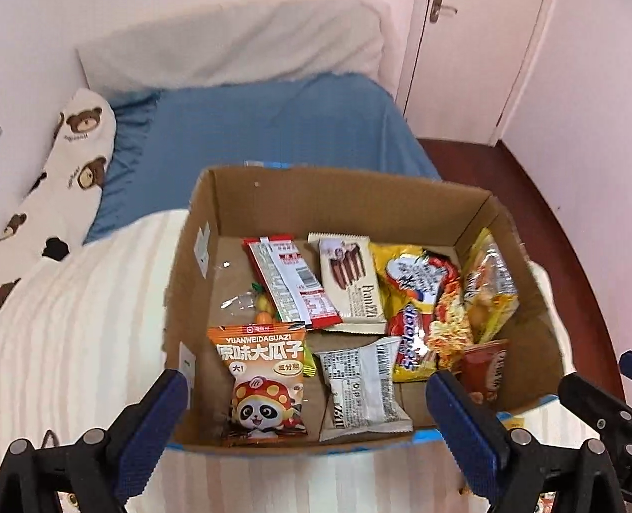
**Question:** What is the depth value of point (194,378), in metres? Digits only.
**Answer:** 0.233

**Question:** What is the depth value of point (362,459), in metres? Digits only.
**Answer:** 0.240

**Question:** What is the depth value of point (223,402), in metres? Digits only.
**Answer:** 0.254

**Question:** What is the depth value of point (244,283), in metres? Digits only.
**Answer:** 0.328

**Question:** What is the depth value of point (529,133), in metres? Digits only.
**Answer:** 1.608

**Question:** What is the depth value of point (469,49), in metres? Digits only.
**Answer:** 1.334

